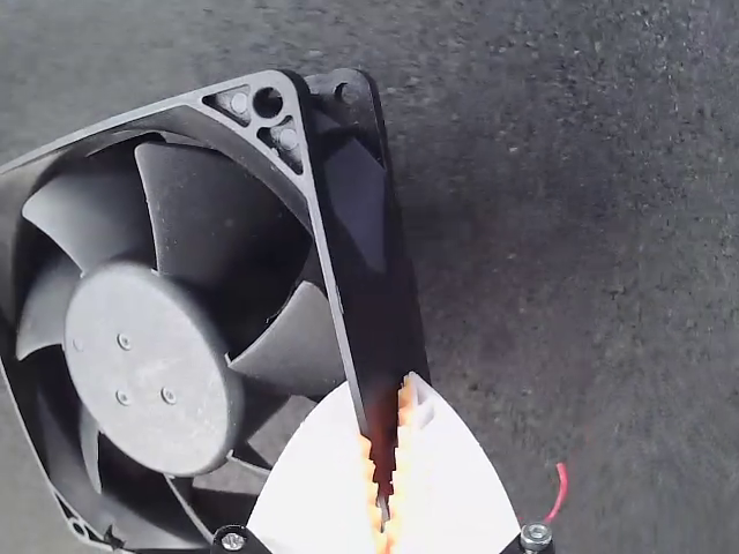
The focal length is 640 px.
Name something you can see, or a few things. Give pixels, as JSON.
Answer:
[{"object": "thin red wire", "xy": [564, 485]}]

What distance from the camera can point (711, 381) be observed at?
6.05 inches

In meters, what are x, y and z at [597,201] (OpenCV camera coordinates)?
(0.053, -0.022, 0.146)

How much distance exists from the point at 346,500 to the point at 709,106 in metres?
0.121

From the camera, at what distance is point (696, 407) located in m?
0.158

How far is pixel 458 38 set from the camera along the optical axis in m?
0.139

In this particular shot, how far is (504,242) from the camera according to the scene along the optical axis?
15.6cm

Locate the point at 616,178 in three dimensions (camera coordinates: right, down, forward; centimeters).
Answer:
(5.8, -2.7, 14.3)

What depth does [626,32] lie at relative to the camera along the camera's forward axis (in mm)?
128

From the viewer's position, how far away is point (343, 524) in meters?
0.106

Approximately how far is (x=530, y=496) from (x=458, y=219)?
0.291 feet

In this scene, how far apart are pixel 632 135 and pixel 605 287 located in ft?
0.131

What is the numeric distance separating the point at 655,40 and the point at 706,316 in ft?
0.240

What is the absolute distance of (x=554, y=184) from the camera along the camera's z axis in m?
0.148

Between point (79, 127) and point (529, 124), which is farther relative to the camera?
point (79, 127)

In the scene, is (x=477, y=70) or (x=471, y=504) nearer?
(x=471, y=504)

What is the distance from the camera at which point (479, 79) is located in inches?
5.60
